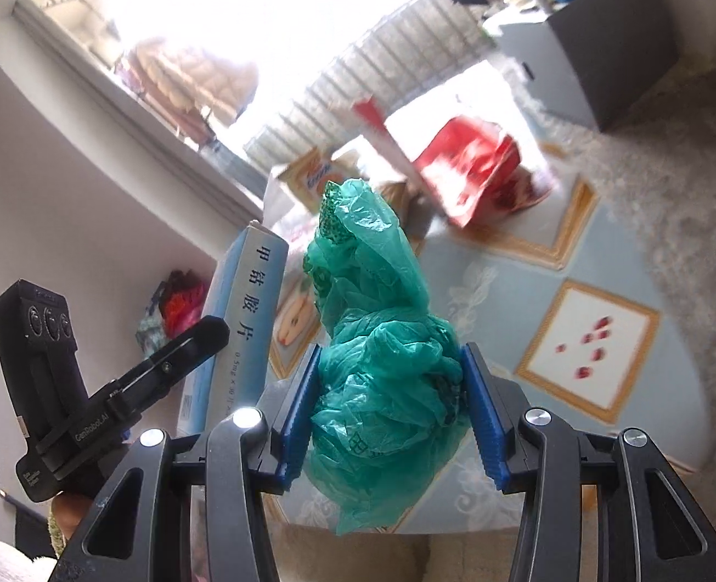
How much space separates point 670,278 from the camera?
43.9 centimetres

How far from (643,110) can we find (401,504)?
1148 millimetres

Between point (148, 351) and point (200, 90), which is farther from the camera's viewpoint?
point (200, 90)

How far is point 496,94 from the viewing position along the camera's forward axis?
33.9 centimetres

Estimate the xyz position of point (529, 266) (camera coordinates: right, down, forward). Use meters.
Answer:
(0.113, -0.015, 0.200)

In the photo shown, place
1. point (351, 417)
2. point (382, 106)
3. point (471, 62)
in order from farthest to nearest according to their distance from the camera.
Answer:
point (382, 106) → point (471, 62) → point (351, 417)

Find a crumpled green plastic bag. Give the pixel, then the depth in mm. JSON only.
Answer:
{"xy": [381, 365], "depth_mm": 93}

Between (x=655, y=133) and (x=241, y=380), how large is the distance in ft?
3.48

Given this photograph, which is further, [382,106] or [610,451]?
[382,106]

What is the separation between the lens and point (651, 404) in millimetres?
108

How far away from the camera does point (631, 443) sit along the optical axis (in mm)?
52

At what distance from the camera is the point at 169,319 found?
128.8cm

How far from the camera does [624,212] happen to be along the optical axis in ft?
1.89

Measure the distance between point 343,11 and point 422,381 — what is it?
227.3cm

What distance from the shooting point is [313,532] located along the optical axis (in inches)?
8.34

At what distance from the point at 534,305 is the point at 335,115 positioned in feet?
7.58

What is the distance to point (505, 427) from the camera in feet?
0.23

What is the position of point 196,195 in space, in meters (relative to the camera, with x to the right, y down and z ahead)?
(-0.744, -0.413, 1.343)
